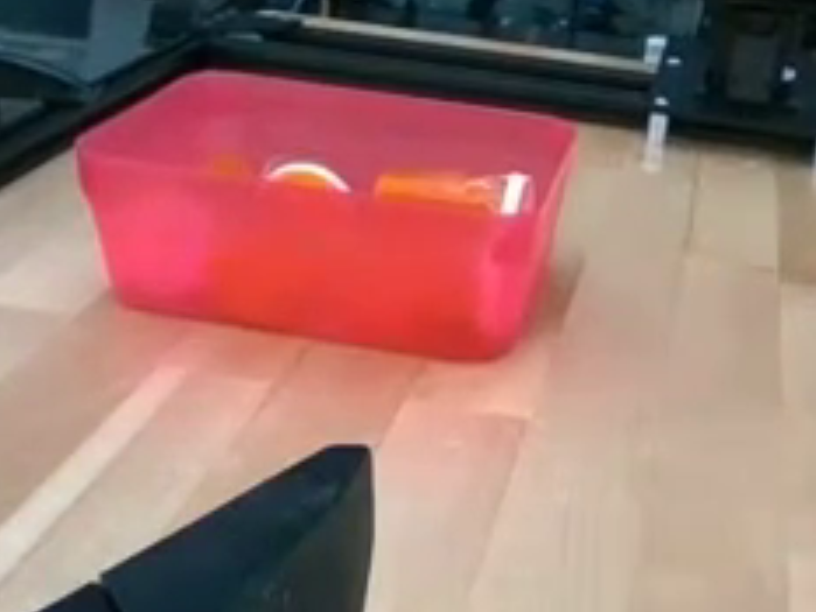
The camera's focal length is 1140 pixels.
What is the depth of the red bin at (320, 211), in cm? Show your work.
Real size ≈ 17.8 cm
Edge pixels: (81, 175), (548, 245)
Size in the image = √((548 − 81)² + (245 − 175)²) = 472 px
Distance = focal length × real size ÷ size in the image = 1140 × 17.8 ÷ 472 = 43.0 cm
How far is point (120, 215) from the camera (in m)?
0.43
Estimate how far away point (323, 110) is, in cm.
52.9
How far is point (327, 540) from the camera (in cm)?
9.1
